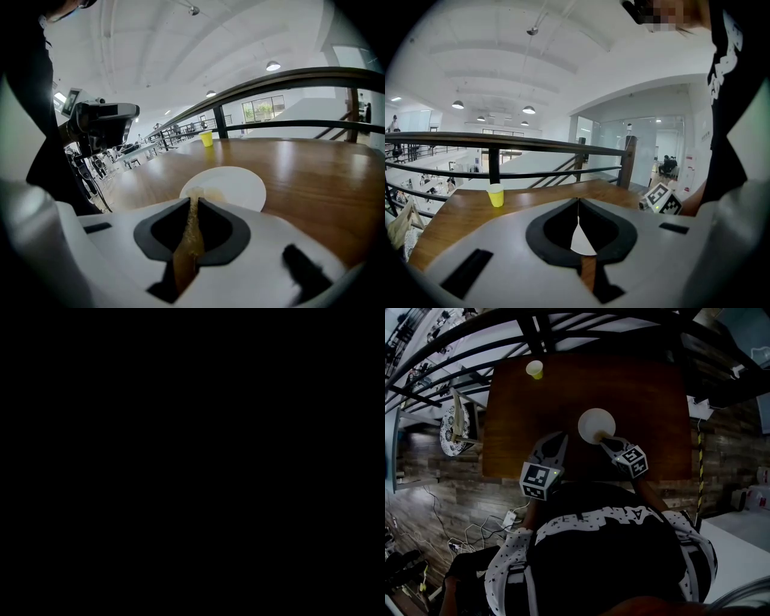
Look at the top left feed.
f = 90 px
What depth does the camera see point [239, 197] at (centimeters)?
12.5 centimeters
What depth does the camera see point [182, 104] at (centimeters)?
450.0 centimeters
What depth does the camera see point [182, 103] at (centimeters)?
446.5 centimeters
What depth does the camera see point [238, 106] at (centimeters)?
545.3 centimeters
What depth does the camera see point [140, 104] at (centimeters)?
355.8 centimeters
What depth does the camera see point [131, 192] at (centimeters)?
22.7 centimeters
